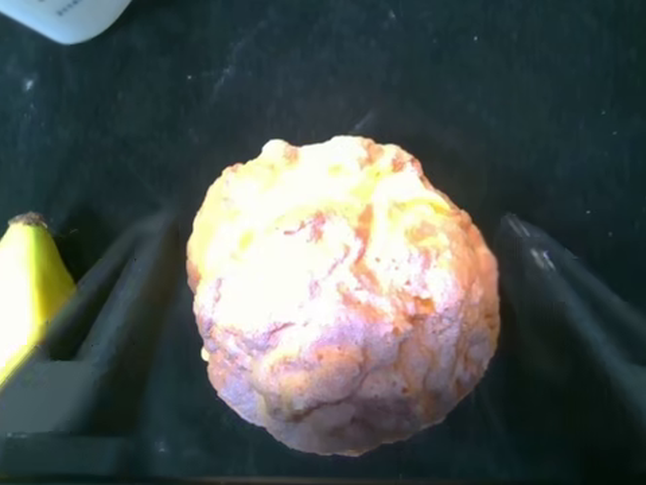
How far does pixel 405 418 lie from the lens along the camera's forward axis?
88mm

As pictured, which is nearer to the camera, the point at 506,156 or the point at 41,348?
the point at 41,348

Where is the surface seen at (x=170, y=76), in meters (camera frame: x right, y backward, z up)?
(-0.045, -0.126, 0.049)

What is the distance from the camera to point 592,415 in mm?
83

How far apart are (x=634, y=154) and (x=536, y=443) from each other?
3.47 inches

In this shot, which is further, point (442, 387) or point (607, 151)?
point (607, 151)

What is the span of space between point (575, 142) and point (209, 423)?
136 millimetres

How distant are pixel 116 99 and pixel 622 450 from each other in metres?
0.147

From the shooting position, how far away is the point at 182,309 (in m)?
0.133

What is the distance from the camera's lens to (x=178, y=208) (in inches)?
5.11

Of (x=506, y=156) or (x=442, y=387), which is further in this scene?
(x=506, y=156)

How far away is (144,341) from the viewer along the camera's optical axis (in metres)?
0.092

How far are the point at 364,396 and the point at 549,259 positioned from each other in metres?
0.053

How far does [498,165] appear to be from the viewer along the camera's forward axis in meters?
0.124

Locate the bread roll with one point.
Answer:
(345, 293)

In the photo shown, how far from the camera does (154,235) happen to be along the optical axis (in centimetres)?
10.5

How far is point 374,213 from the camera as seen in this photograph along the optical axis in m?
0.093

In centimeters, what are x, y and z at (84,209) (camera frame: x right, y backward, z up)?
(-7.4, -13.2, 1.0)
